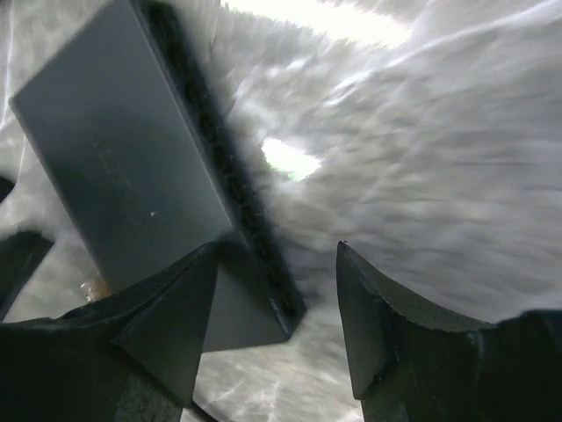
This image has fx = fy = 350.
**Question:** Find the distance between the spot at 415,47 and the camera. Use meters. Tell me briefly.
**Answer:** Estimated at 0.119 metres.

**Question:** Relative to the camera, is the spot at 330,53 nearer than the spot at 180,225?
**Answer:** Yes.

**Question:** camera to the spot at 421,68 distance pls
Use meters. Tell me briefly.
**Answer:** 0.120 metres, roughly.

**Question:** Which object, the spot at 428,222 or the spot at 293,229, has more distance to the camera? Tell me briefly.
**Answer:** The spot at 293,229 is deeper.

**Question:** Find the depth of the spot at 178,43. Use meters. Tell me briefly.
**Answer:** The camera is 0.149 metres from the spot at 178,43.

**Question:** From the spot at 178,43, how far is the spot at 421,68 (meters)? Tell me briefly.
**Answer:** 0.101 metres

